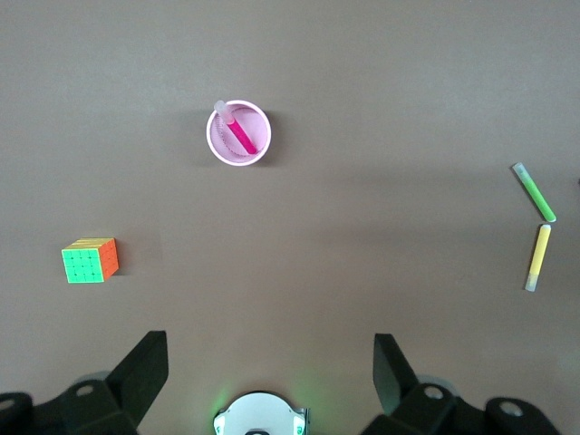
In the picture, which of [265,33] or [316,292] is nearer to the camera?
[265,33]

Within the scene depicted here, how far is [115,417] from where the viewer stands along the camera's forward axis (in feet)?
0.28

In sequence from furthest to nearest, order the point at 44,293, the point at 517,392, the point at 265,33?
1. the point at 517,392
2. the point at 44,293
3. the point at 265,33

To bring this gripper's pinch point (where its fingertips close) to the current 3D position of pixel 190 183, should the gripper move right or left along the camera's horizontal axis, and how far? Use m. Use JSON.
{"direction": "left", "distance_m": 0.165}

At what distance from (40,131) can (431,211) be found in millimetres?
681

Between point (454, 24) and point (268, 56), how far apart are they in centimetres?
29.9

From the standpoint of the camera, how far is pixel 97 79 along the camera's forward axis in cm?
55.4

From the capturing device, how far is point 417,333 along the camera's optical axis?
2.287ft

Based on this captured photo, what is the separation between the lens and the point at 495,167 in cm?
61.7

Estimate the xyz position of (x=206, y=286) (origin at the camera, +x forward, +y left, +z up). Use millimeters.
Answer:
(654, 161, -122)

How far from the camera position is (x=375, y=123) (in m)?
0.59

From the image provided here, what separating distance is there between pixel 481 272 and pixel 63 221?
77.2 cm

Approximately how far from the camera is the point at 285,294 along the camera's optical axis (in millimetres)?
663

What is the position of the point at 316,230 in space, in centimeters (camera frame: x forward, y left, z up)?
(63.2, -4.3, -1.7)

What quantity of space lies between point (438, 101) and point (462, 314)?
0.41 metres

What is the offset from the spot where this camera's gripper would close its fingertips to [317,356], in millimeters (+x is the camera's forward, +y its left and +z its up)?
(538, -60, -209)

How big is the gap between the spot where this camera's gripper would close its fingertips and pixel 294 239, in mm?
472

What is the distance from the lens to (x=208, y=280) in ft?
2.14

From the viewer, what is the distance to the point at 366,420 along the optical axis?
749mm

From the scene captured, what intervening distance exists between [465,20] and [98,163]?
0.64m

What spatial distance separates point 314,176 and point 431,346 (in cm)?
42.2

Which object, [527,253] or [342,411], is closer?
[527,253]

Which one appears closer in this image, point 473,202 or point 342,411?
point 473,202

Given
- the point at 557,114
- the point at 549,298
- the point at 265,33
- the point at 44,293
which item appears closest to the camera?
the point at 265,33

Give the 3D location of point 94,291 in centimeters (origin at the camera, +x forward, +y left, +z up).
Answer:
(64.9, 36.9, -13.0)

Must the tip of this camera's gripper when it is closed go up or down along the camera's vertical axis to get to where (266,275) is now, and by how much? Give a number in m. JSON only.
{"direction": "down", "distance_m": 0.037}

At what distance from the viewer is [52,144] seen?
57.8cm
